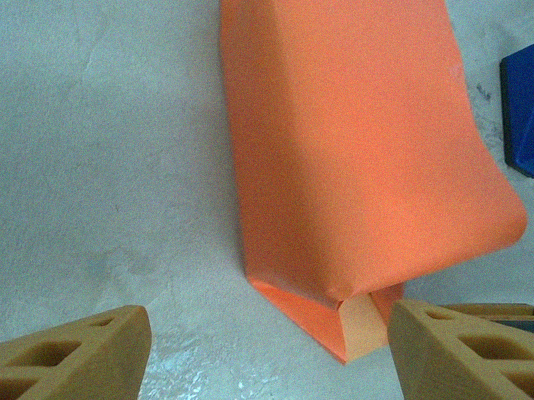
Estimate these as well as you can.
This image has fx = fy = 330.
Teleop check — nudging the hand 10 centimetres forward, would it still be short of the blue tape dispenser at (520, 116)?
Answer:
yes
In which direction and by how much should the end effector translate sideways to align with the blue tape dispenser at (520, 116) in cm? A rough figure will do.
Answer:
30 to the right
